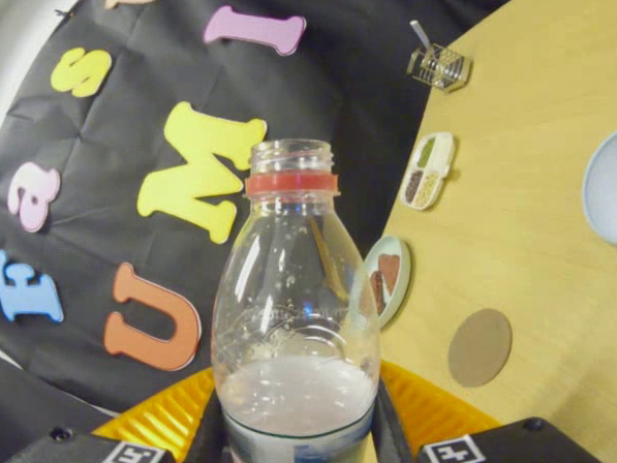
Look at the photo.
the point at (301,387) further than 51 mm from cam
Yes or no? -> Yes.
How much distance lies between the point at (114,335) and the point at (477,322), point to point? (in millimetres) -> Around 945 mm, point to point.
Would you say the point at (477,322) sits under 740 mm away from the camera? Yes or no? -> Yes.
